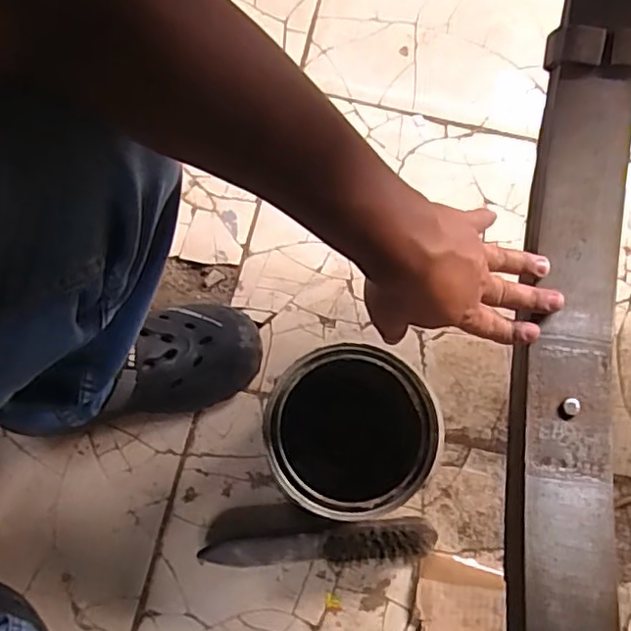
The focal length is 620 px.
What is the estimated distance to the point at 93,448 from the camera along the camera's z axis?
661 millimetres

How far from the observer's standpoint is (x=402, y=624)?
0.63 meters

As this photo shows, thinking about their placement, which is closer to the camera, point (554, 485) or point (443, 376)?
point (554, 485)

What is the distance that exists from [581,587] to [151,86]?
398mm

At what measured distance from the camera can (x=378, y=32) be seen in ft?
2.76

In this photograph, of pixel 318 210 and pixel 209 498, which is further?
pixel 209 498

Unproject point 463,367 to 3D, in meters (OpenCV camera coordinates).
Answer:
(0.171, 0.061, 0.717)

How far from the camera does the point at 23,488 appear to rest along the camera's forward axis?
64.4 centimetres

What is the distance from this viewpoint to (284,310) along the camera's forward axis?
2.386ft

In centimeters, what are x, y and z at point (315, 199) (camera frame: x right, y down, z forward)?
(0.0, -5.8, 31.1)

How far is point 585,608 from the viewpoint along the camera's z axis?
1.329ft

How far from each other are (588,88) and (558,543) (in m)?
0.33

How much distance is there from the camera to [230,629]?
0.62 meters

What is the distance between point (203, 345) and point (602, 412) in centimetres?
38.1

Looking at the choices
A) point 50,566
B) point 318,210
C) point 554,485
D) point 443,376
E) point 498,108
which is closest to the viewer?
point 318,210

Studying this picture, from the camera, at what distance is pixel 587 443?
0.44m

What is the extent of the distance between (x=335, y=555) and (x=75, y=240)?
0.44m

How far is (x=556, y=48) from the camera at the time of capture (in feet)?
1.55

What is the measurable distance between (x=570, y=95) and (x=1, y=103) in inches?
15.18

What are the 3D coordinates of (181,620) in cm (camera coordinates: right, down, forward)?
(-13.3, 30.4, 61.8)

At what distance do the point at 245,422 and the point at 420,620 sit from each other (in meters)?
0.27

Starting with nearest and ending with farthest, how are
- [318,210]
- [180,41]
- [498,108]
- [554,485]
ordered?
1. [180,41]
2. [318,210]
3. [554,485]
4. [498,108]

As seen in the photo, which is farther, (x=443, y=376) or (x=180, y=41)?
(x=443, y=376)
